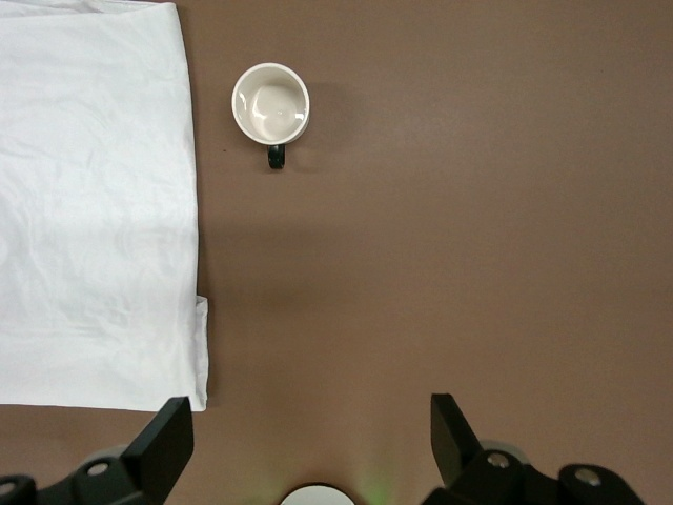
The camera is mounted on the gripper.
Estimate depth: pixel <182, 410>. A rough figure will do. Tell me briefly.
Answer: Roughly 14 centimetres from the viewpoint.
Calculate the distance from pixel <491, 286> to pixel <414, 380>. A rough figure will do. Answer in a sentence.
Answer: It's about 19 centimetres.
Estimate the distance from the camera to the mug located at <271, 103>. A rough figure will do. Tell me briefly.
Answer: Somewhere near 57 centimetres.
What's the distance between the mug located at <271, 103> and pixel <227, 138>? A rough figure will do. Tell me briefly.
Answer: Around 8 centimetres.
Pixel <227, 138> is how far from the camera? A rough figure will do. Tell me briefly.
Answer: Roughly 58 centimetres from the viewpoint.
